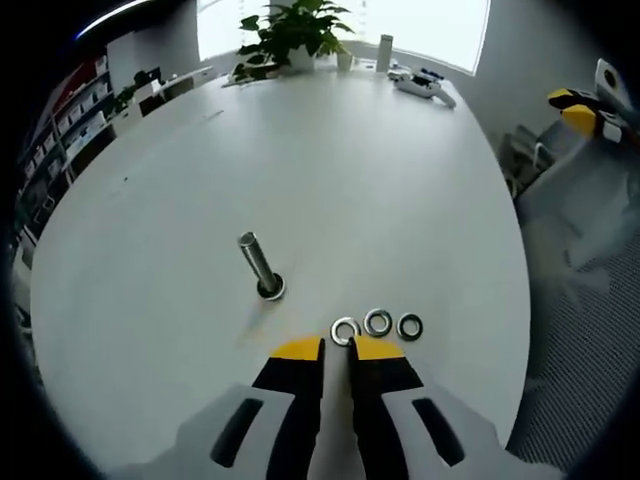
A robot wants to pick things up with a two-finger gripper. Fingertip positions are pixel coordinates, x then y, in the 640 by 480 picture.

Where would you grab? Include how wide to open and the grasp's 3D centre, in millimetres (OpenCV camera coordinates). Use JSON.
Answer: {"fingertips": [[237, 281], [284, 257]], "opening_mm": 32, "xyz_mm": [-42, 15, 118]}

